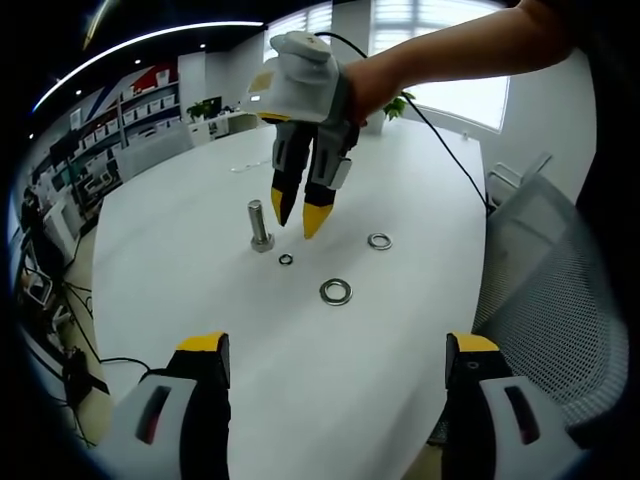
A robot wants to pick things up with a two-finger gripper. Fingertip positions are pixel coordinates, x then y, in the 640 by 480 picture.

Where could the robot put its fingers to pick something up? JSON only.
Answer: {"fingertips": [[241, 226], [275, 221]]}

